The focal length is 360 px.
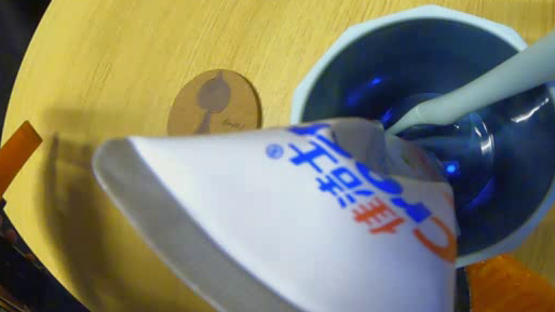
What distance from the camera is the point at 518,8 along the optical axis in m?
0.145

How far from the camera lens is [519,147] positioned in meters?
0.098

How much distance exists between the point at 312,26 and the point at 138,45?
16.5 centimetres

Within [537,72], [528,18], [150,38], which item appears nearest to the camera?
[537,72]

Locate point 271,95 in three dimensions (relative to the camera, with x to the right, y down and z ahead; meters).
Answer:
(-0.004, -0.041, 0.208)

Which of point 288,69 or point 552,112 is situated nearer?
point 552,112

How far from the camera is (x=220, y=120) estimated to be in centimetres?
21.8

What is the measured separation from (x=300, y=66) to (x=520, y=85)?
149 millimetres

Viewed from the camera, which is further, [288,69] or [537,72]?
[288,69]

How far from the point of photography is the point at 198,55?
0.781 ft

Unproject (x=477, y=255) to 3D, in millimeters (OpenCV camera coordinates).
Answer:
(48, 32, 76)

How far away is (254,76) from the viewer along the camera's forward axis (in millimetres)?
215

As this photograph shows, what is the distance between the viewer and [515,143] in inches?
3.98

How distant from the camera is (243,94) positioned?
0.213 meters

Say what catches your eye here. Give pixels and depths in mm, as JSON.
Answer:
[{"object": "small round brown coaster", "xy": [215, 104], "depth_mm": 222}, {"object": "cup", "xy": [537, 199], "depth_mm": 76}]

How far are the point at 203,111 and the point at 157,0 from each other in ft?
0.473

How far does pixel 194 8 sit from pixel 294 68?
0.116m

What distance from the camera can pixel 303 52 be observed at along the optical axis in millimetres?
201
